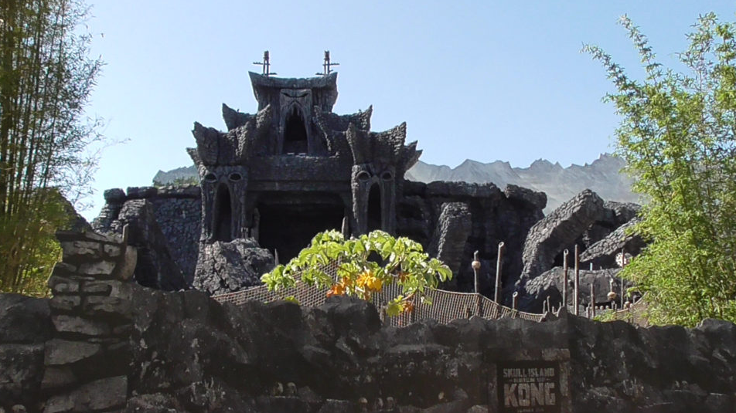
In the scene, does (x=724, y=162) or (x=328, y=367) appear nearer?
(x=328, y=367)

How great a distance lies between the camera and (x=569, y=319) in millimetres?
5300

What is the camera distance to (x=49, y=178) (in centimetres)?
625

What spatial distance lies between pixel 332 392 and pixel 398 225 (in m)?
18.3

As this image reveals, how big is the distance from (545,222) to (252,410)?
56.1ft

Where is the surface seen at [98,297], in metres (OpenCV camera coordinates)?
(-1.47, 0.50, 3.98)

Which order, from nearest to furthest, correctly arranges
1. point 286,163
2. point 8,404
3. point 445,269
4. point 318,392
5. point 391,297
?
point 8,404 < point 318,392 < point 445,269 < point 391,297 < point 286,163

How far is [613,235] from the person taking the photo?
18.5 metres

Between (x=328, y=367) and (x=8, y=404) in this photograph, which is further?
(x=328, y=367)

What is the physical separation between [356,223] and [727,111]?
1492 cm

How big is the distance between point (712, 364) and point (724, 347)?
0.21 meters

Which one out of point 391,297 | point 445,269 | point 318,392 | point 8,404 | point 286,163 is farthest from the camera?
point 286,163

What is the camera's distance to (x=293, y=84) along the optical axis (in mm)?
26180

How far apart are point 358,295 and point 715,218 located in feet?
11.6

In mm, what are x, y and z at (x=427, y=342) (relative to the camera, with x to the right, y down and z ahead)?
(395, 909, 4883)

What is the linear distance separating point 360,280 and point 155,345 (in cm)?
280

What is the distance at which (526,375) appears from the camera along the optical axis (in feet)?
16.6

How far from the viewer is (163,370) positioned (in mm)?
4057

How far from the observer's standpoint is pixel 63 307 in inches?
154

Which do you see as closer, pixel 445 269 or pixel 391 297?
pixel 445 269

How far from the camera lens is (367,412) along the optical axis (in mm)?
4564

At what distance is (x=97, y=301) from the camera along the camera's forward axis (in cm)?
397

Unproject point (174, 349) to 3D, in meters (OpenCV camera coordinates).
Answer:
(-1.09, 0.80, 4.10)
